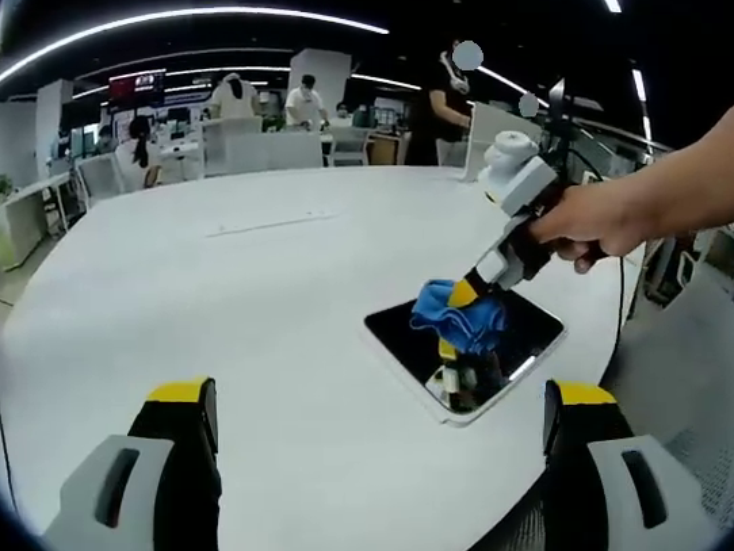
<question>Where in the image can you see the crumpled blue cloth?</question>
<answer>454,313</answer>
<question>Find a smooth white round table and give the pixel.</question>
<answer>203,299</answer>
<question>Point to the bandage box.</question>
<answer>This photo doesn't show any bandage box.</answer>
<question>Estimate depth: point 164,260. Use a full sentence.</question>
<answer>The distance between the lens and point 164,260 is 43.7 centimetres.</answer>
